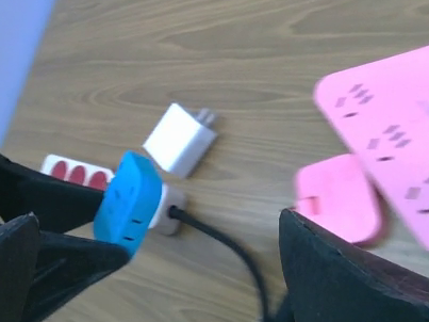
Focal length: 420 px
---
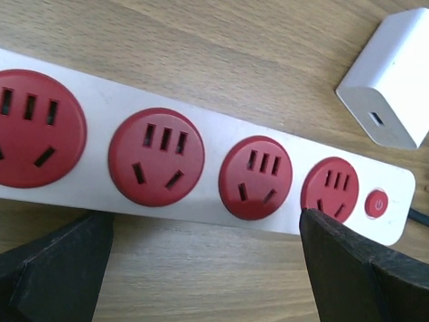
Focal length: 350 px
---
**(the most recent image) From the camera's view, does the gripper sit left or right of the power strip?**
left

